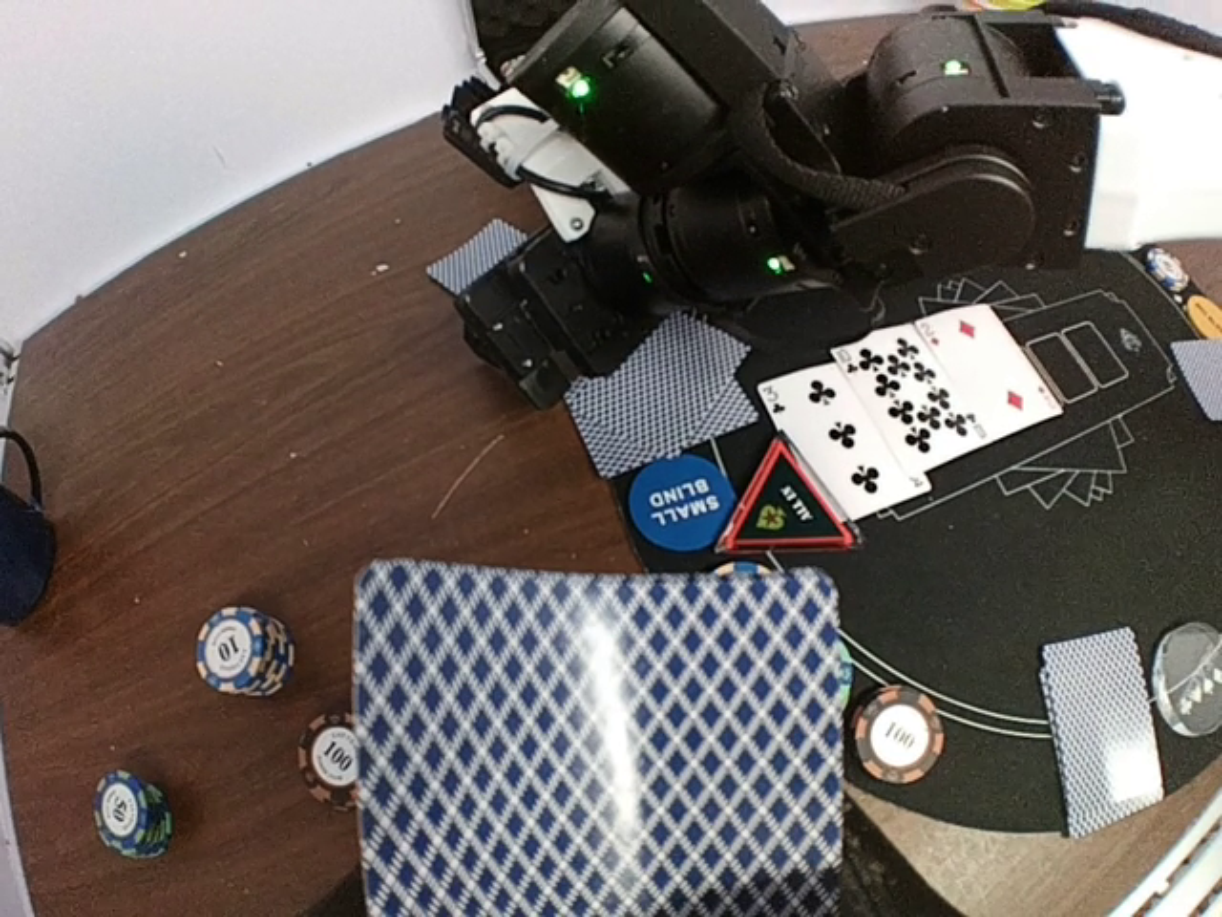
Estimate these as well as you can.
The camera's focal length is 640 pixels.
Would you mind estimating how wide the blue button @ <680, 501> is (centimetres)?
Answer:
4.7 centimetres wide.
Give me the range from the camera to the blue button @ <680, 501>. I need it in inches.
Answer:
Estimated at 11.7 inches.
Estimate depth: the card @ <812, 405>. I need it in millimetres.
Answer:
Looks like 319 millimetres.
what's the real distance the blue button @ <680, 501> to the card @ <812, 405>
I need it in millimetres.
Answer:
Looks like 87 millimetres.
